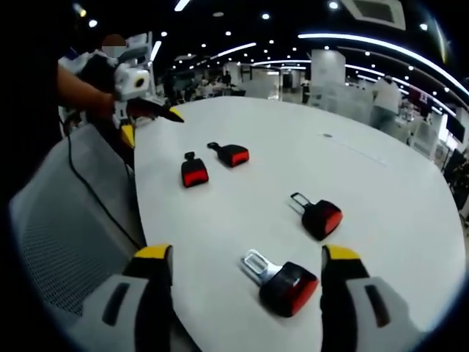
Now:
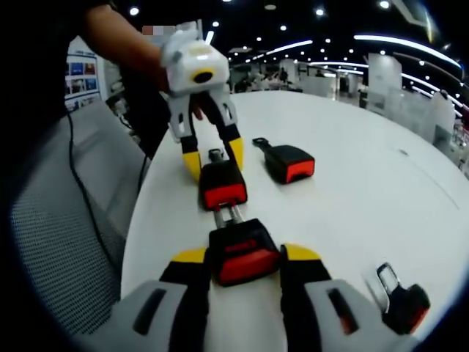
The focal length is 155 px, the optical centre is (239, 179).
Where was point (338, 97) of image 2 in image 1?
[281, 94]
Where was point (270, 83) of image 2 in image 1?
[214, 87]
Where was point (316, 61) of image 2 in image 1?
[260, 62]
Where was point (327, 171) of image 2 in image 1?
[259, 157]
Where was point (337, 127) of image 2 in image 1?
[270, 125]
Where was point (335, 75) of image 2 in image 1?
[278, 73]
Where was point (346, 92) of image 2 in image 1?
[290, 87]
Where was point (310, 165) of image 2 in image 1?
[245, 154]
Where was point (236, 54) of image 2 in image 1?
[180, 62]
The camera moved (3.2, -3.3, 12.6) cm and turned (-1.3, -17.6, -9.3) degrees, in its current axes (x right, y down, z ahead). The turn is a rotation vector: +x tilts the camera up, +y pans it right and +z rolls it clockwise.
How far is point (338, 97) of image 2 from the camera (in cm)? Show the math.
In image 1: (281, 94)
Lens distortion: too large to triangulate
Estimated depth ~ 398.0 cm
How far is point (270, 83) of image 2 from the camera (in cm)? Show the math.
In image 1: (214, 87)
Lens distortion: too large to triangulate
Estimated depth ~ 448.6 cm
